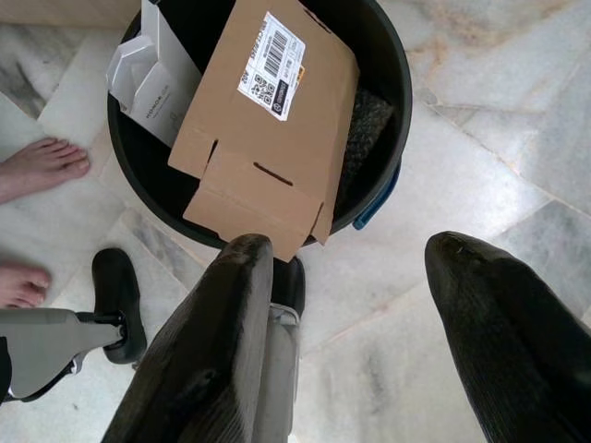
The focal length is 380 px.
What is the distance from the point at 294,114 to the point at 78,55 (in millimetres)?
533

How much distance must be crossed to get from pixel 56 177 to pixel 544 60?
33.49 inches

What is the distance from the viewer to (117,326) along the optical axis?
57.4 cm

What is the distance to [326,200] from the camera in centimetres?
35.0

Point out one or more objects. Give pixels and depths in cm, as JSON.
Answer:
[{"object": "white box", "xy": [152, 69], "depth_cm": 35.0}]

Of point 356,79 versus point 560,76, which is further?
point 560,76

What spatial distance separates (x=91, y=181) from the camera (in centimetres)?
66.4

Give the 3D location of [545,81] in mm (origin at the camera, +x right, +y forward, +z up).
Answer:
(416, 619, 231)

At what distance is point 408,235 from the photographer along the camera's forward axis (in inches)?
24.74

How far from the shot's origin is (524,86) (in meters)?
0.62

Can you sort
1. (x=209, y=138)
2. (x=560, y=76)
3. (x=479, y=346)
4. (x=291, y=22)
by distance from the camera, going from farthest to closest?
(x=560, y=76) → (x=291, y=22) → (x=209, y=138) → (x=479, y=346)

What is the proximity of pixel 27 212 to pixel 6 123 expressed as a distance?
0.549 ft

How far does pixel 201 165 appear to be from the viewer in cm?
28.3

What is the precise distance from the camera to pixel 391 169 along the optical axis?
359mm

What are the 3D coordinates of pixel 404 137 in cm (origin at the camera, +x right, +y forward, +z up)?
(10.5, 35.8, 8.0)

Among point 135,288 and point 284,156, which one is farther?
point 135,288

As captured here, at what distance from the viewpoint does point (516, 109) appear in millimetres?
621

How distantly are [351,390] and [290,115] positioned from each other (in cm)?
49.5
